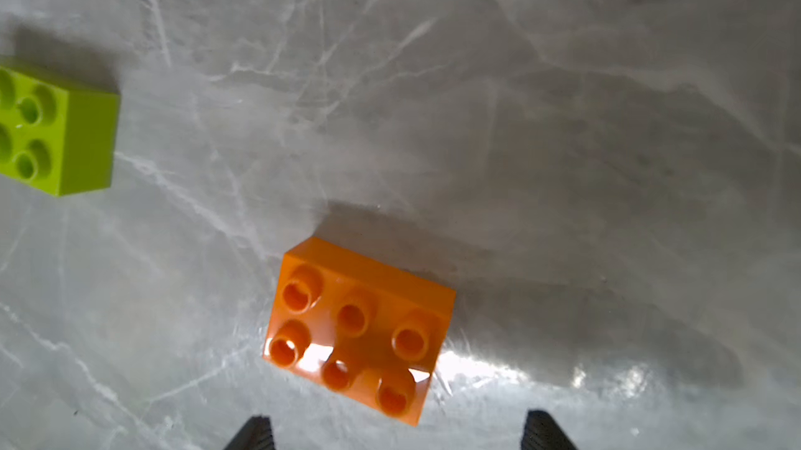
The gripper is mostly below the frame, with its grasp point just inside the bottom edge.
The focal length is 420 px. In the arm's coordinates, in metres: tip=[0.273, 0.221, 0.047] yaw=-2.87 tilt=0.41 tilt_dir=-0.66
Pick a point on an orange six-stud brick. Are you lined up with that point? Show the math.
Orange six-stud brick: at (361, 328)
Spot straight below the gripper: (403, 400)
Offset right in the image ≈ -0.011 m
Offset up in the image ≈ 0.018 m
Image right, in the arm's axes = (cos(yaw), sin(yaw)) = (cos(-2.87), sin(-2.87)) = (-0.963, -0.268)
Image up, in the arm's axes = (-sin(yaw), cos(yaw)) = (0.268, -0.963)
Move = offset right × image right + offset up × image up = -0.011 × (-0.963, -0.268) + 0.018 × (0.268, -0.963) = (0.015, -0.014) m
New position = tip + move = (0.273, 0.221) + (0.015, -0.014) = (0.288, 0.207) m
Distance to move = √(0.015² + (-0.014)²) = 0.021 m
Lined up (within 0.02 m)? 0.021 ≥ 0.02, so no
